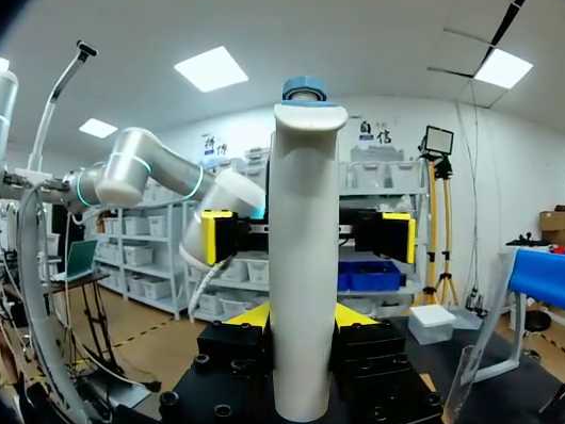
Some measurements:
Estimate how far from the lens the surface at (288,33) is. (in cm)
146.4
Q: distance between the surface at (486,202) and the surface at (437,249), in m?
0.918
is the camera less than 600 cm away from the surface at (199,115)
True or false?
true
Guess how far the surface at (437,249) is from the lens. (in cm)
192.2
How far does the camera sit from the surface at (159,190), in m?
2.430
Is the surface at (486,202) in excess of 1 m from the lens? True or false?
true
